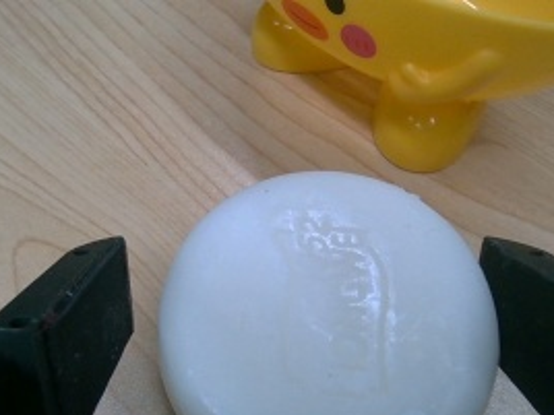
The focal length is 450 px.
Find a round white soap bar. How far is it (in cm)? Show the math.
Location: (329, 341)
Edge pixels: (160, 332), (495, 332)
Size in the image = 495 − 160 = 335 px
Actual size ≈ 6.1 cm
Distance = focal length × actual size / size in the image = 450 × 6.1 / 335 = 8.2 cm
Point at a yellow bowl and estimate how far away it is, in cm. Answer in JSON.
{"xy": [455, 52], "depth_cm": 9.8}
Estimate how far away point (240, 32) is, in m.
0.17
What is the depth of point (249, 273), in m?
0.08
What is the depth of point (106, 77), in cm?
16.3
